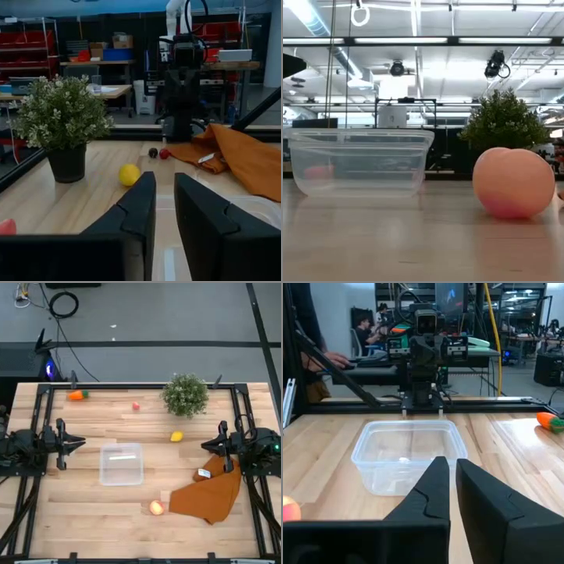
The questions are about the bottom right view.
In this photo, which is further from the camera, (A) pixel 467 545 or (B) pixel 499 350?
(B) pixel 499 350

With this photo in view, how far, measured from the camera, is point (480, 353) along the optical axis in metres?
1.041

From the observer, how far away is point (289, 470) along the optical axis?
45.9 cm

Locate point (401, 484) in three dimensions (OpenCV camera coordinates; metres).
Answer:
(-0.031, 0.088, 0.369)

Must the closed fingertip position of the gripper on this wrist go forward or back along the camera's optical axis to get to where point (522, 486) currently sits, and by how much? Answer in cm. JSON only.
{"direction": "forward", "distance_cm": 30.2}

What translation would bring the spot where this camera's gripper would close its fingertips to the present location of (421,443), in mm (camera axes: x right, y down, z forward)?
(-14, 21, 401)

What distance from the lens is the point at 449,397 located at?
2.597 feet

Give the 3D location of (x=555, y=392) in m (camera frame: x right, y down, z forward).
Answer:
(2.423, -0.568, 4.645)

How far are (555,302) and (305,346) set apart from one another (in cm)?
544.0

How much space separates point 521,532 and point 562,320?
587.4 centimetres

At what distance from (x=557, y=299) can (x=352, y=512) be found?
5.739 meters

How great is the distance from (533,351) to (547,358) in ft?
2.283

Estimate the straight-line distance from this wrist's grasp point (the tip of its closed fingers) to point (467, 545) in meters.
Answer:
0.232

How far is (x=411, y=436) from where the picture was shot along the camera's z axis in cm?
50.8

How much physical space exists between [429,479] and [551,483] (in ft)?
1.339

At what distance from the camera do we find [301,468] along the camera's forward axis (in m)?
0.465

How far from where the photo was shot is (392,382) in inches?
43.30

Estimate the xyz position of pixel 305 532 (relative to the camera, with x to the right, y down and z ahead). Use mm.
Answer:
(-16, 15, 35)

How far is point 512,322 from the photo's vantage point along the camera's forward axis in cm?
513.5

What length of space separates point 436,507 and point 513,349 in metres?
6.224

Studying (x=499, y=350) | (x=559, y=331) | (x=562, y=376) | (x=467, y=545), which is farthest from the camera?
(x=562, y=376)

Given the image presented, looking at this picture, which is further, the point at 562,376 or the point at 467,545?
the point at 562,376

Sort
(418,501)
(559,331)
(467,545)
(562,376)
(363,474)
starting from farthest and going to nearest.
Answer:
1. (562,376)
2. (559,331)
3. (363,474)
4. (467,545)
5. (418,501)

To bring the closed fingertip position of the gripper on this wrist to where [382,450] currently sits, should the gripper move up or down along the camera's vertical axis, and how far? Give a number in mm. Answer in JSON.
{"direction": "down", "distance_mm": 35}

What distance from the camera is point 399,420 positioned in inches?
27.99

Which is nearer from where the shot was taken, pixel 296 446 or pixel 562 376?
pixel 296 446

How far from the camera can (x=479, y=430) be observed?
0.642 m
